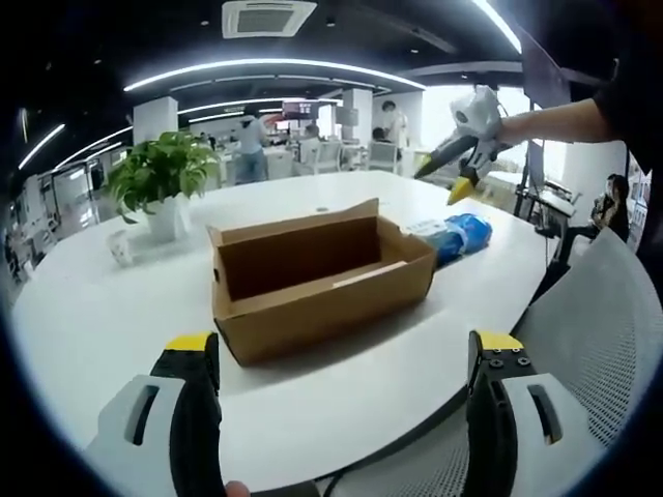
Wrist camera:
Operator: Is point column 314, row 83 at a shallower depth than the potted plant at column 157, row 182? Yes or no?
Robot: No
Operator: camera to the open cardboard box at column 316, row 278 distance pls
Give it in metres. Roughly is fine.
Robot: Around 0.38m
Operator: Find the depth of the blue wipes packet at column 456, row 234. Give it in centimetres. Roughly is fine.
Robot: Around 42cm
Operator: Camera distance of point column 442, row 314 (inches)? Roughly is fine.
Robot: Around 12in
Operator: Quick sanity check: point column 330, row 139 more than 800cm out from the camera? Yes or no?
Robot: No
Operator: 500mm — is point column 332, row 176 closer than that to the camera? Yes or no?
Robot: No
